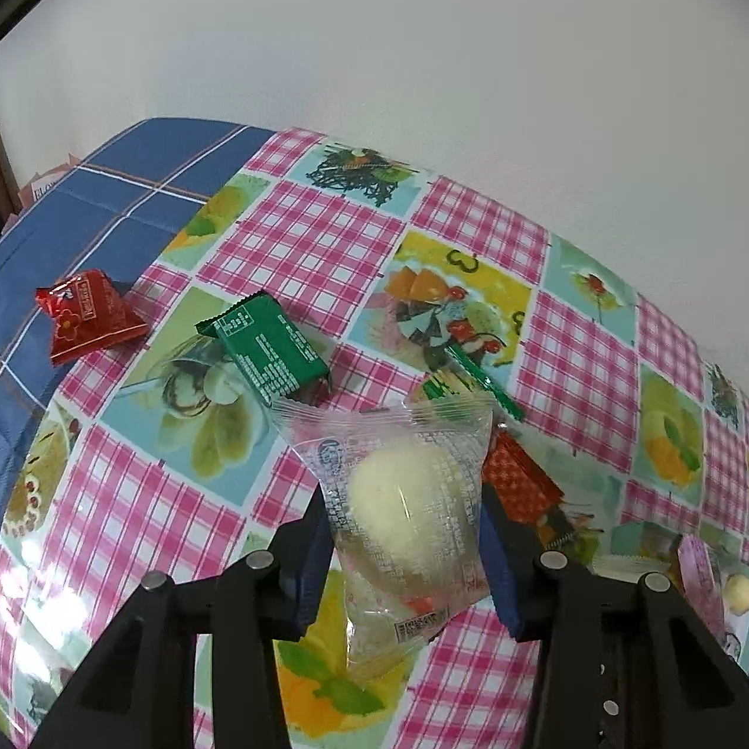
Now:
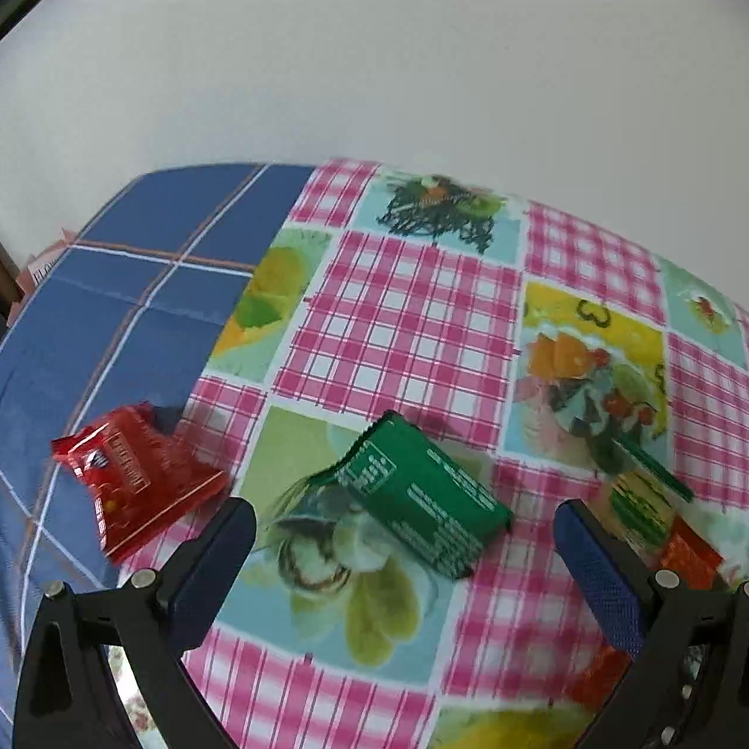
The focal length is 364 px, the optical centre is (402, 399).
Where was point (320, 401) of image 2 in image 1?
[225, 287]
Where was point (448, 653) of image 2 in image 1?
[264, 483]
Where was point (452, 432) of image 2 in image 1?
[310, 319]
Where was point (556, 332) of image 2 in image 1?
[420, 268]
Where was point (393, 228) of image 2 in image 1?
[316, 182]
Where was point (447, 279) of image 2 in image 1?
[343, 220]
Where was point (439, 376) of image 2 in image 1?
[312, 281]
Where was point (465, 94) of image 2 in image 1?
[399, 86]
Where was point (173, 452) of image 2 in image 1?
[117, 301]
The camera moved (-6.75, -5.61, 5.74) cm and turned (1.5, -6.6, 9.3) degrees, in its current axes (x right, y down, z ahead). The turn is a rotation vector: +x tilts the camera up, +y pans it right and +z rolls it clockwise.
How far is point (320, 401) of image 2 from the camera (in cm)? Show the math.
Match in image 1: (225, 287)
Lens distortion: too large to triangulate
Estimated depth: about 18.8 cm
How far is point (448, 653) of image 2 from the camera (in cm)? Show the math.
Match in image 1: (264, 483)
Lens distortion: too large to triangulate
Estimated depth: about 13.9 cm
